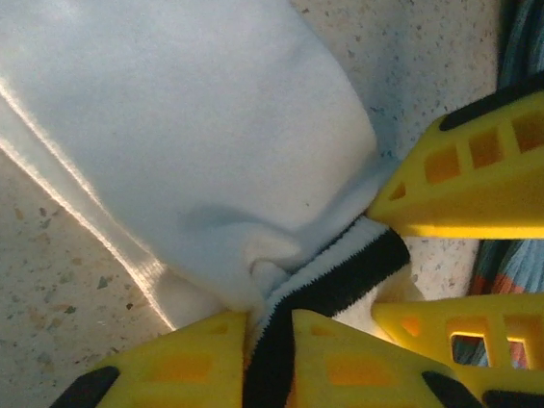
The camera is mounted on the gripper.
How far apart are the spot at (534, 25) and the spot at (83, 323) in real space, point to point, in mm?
221
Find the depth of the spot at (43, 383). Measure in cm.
8.1
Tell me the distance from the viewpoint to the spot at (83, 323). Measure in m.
0.085
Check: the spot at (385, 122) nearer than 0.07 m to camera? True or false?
false
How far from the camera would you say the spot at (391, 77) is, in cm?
14.2
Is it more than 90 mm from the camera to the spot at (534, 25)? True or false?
true
